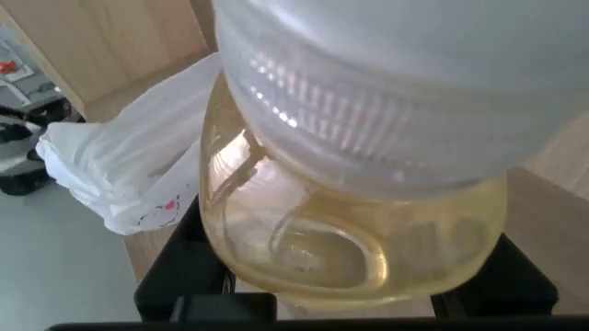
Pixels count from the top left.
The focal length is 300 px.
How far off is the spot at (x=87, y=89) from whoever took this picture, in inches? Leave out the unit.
27.2

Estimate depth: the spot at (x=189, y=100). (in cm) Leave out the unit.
50.2

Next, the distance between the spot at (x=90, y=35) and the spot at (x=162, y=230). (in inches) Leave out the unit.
19.5

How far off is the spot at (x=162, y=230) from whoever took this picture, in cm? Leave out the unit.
42.4

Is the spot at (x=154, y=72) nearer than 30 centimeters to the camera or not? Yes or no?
no

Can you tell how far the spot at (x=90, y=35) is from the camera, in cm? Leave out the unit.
63.9

